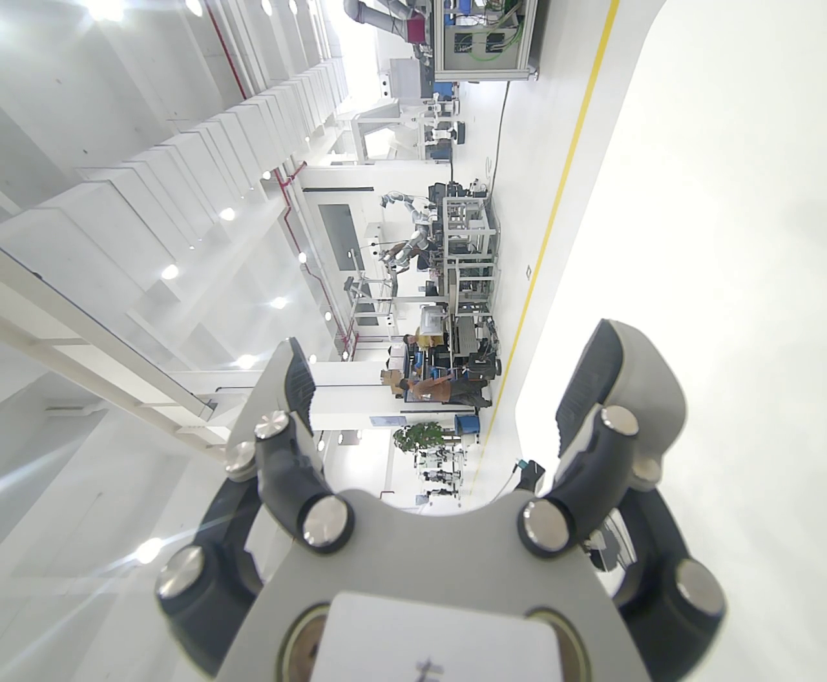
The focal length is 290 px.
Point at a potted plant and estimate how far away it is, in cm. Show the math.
Position in the image: (418, 440)
Endpoints: (394, 441), (443, 431)
Size in pixels = sqrt((443 - 394)**2 + (441 - 431)**2) = 50 px
Physical size ~ 109.4 cm
Depth = focal length * physical size / size in pixels = 290 * 109.4 / 50 = 634.5 cm
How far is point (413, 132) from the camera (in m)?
6.42
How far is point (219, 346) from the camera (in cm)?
534.2
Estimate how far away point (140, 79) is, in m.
3.53
